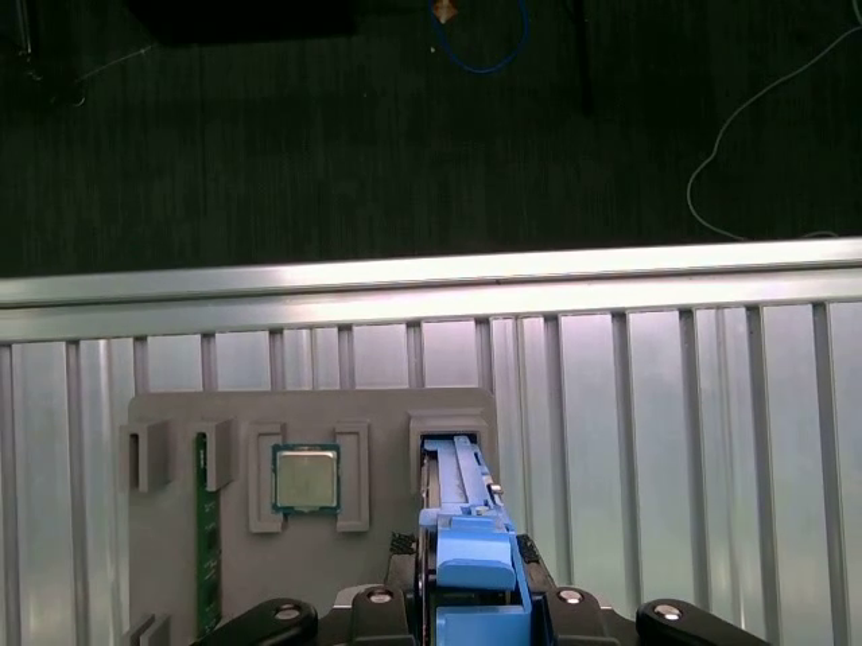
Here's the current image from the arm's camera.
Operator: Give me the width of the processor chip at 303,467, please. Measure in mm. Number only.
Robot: 35
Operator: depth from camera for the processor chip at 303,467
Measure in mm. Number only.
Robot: 285
